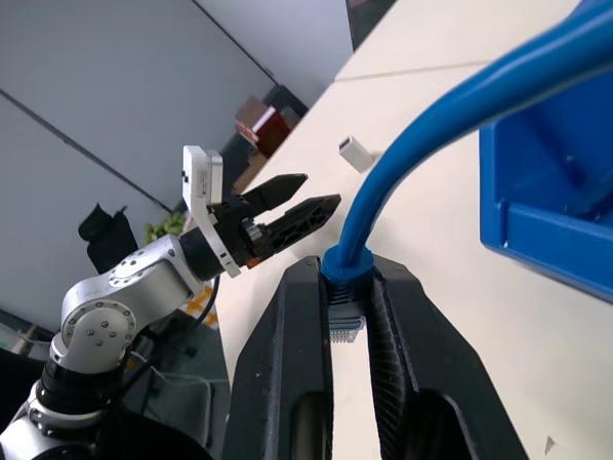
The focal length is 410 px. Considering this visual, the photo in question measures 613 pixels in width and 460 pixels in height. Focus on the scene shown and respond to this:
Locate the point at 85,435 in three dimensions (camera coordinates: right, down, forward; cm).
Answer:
(-18.3, 17.1, 32.8)

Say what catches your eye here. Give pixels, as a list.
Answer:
- thin light-blue cable [458,120]

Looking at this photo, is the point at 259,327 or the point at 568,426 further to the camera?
the point at 568,426

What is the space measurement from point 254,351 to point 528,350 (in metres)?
0.182

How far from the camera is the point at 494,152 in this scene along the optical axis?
184 mm

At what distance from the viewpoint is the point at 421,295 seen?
75 mm

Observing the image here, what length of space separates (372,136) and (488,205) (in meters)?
0.286

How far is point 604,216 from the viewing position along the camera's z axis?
0.200 metres

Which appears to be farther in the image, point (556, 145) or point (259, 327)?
point (556, 145)

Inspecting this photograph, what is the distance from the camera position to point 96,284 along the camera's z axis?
0.321 meters

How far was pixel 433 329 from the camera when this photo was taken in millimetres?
68

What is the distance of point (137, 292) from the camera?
0.316 metres

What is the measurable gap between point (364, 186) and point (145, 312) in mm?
302

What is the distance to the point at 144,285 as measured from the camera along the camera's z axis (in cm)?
31.5

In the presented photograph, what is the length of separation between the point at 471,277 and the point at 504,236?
61mm

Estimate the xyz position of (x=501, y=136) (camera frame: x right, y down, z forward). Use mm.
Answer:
(88, -42, 184)

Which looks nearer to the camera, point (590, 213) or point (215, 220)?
point (590, 213)

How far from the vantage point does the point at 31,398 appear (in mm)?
324
